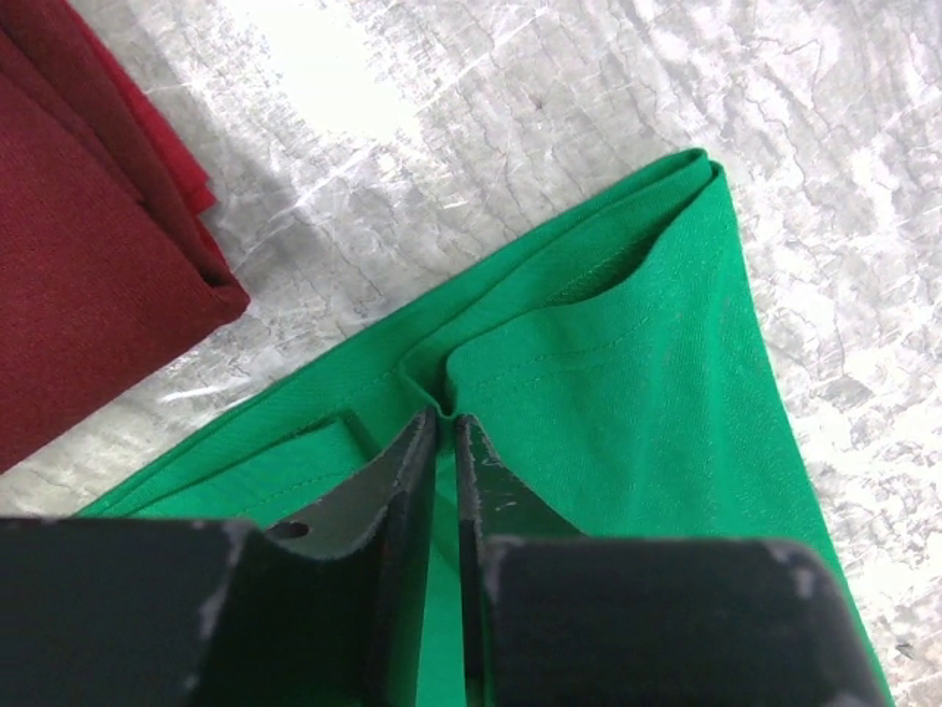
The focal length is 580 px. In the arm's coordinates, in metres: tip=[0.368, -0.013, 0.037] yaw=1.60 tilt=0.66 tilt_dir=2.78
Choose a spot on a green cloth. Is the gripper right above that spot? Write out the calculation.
Green cloth: at (599, 345)
Spot straight below the gripper: (428, 397)
Offset right in the picture ~ 0.051 m
Offset up in the picture ~ 0.015 m
Picture right, in the arm's axes = (cos(yaw), sin(yaw)) = (cos(1.60), sin(1.60)) = (-0.029, 1.000)
Picture up, in the arm's axes = (-sin(yaw), cos(yaw)) = (-1.000, -0.029)
Move = offset right * picture right + offset up * picture up = 0.051 * (-0.029, 1.000) + 0.015 * (-1.000, -0.029) = (-0.016, 0.051) m
Goal = tip + move = (0.368, -0.013) + (-0.016, 0.051) = (0.352, 0.038) m
Length of the move = sqrt((-0.016)**2 + 0.051**2) = 0.053 m
Lined up (within 0.02 m)? 0.053 >= 0.02, so no
